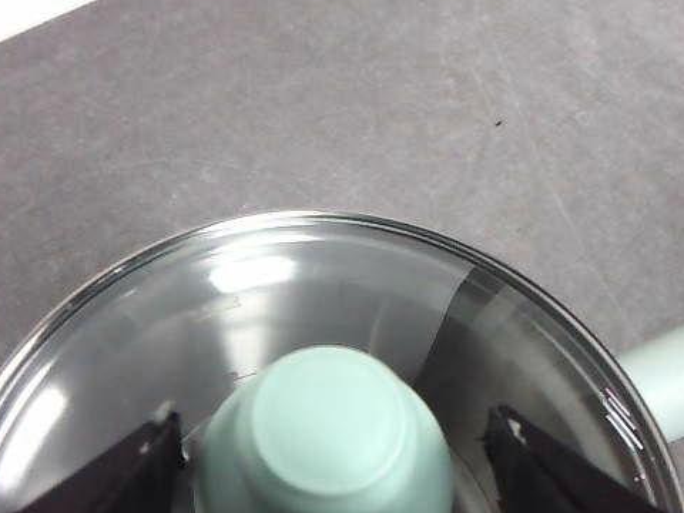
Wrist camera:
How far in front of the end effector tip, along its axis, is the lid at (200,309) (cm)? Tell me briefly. Along the tool axis, the lid at (200,309) sits beyond the tool tip by 5.3cm.
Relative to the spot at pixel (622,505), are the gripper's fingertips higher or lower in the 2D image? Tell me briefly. The gripper's fingertips are higher in the 2D image.
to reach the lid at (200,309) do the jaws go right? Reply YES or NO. NO
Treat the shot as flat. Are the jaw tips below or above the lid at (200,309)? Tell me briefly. The jaw tips appear below the lid at (200,309) in the shot.
